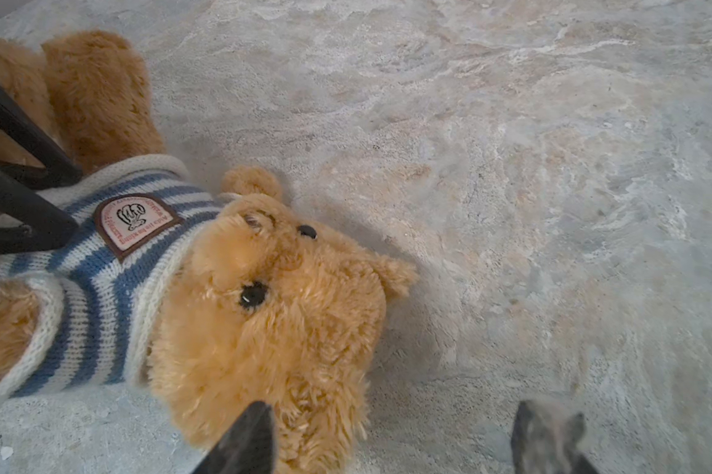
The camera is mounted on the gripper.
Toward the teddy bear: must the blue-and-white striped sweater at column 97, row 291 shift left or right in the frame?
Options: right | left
right
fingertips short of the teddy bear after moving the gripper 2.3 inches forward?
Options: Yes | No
Yes
